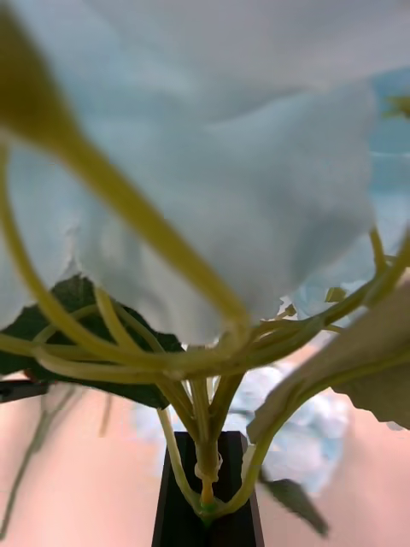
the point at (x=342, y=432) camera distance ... 25.8 cm.
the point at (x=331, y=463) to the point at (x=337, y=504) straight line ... 2.7 cm.
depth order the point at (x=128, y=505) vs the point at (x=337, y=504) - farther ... The point at (x=128, y=505).
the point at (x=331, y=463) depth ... 25.5 cm.
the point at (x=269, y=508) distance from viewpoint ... 27.0 cm.
